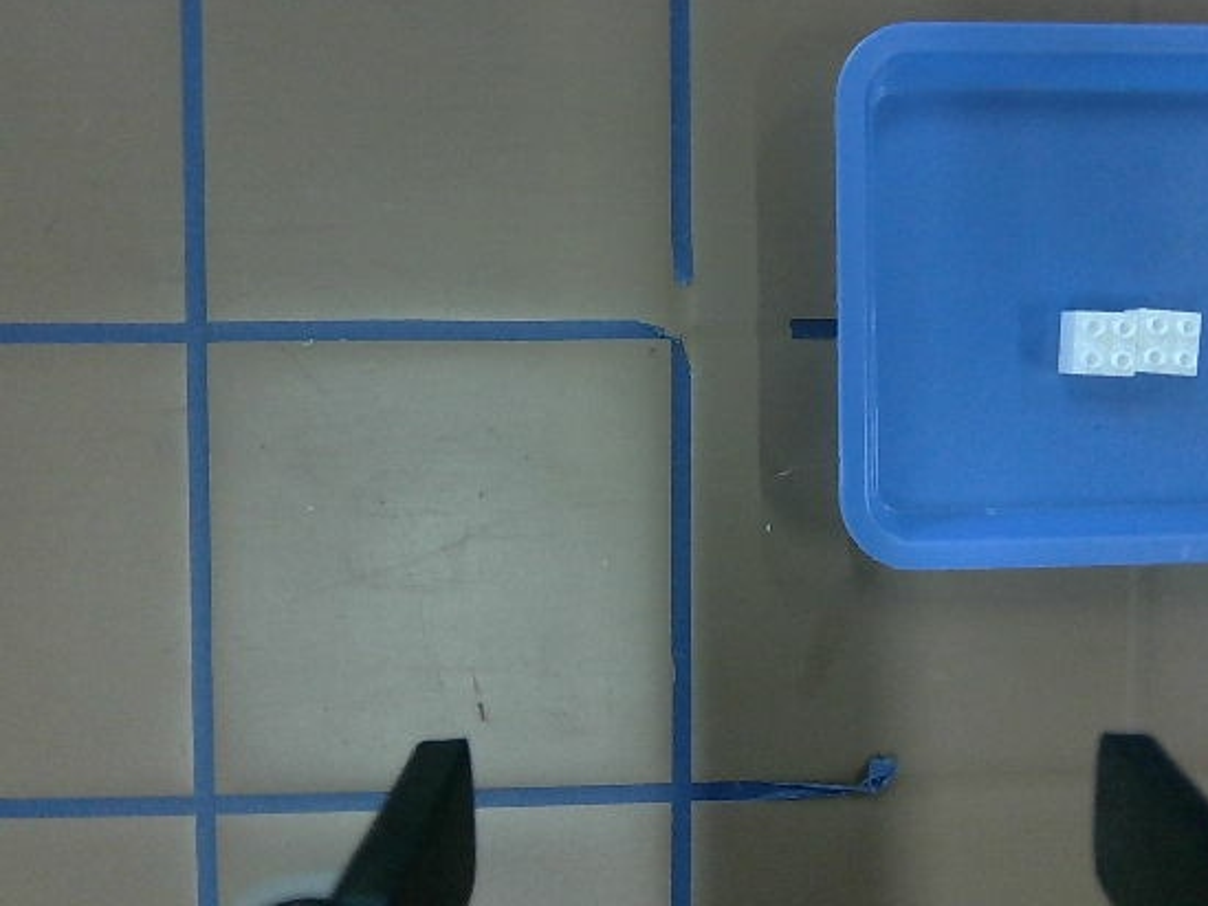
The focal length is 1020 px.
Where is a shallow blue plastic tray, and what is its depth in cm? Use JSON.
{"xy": [1035, 170], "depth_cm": 52.8}
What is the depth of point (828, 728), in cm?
53.2
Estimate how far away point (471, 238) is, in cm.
51.4
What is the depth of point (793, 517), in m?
0.53
